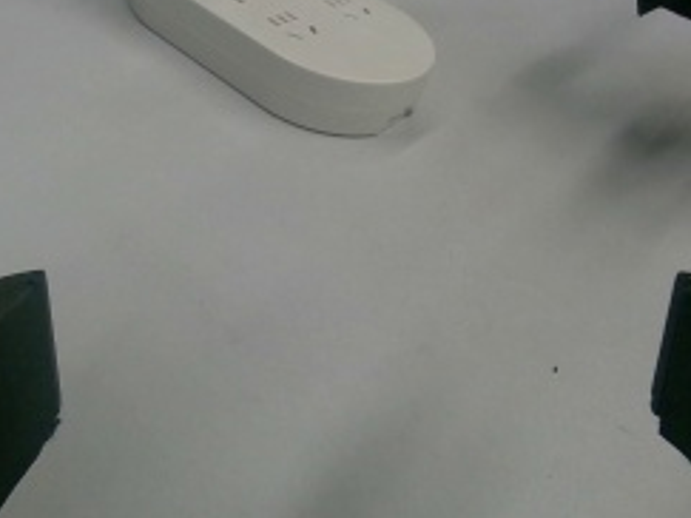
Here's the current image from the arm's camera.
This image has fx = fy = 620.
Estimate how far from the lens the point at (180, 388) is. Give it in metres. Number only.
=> 0.187
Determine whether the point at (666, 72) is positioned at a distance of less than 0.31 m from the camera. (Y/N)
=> N
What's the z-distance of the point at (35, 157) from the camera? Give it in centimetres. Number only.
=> 23.4
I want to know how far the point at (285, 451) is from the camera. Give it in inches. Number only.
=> 7.2
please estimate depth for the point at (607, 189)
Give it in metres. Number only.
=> 0.323
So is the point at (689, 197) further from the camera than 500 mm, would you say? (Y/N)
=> N
